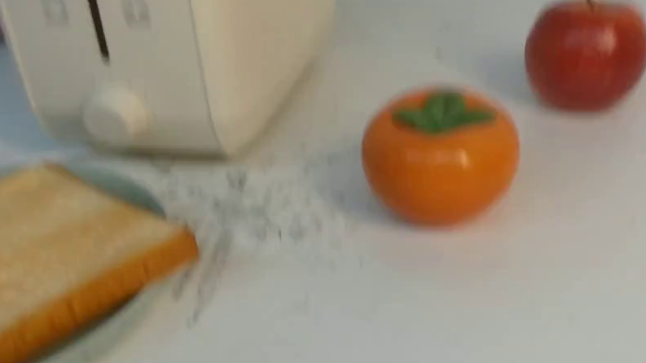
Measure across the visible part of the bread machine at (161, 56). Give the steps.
Real size ≈ 19.2 cm
Opposite edges: (14, 56), (315, 56)
Apparent size = 315 - 14 = 301 px
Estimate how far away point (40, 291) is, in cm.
30.1
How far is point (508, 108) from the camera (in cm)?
51.6
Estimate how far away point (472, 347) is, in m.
0.320
